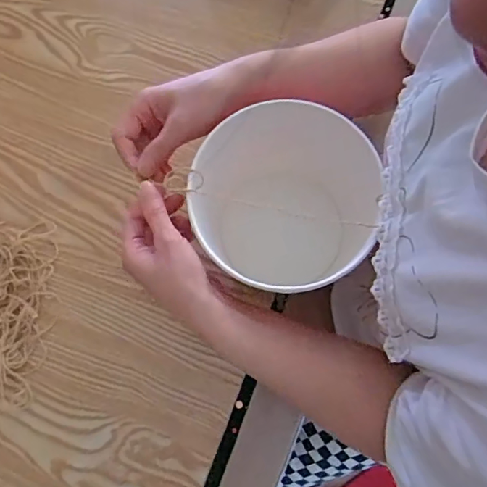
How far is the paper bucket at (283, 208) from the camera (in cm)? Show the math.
Opposite edges: (186, 196), (381, 196)
Physical size ≈ 18.3 cm
Size in the image = 381 - 186 = 195 px
Focal length ≈ 490 px
Distance from the camera = focal length · physical size / size in the image = 490 · 18.3 / 195 = 46.0 cm
